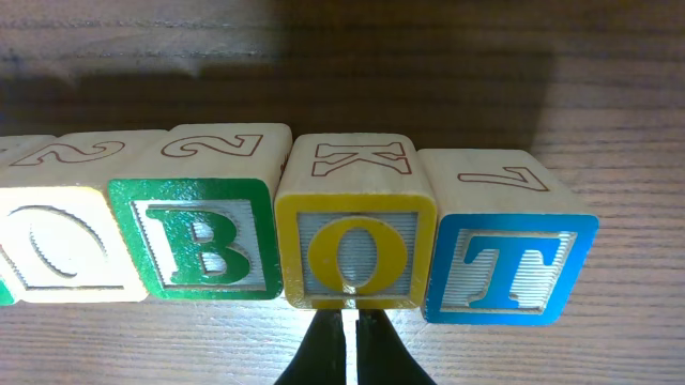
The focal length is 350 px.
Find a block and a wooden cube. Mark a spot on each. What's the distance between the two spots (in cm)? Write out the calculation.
Block: pixel (355, 202), depth ≈ 6.2 cm
Wooden cube: pixel (194, 194), depth ≈ 6.3 cm
Offset in the image plane ≈ 2.9 cm
Depth offset = 6.3 - 6.2 = 0.1 cm
Straight-line distance = √(offset in the image plane² + depth offset²) = √(2.9² + 0.1²) = 2.9 cm
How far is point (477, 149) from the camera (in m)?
0.09
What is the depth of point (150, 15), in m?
0.08
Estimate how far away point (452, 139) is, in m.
0.09
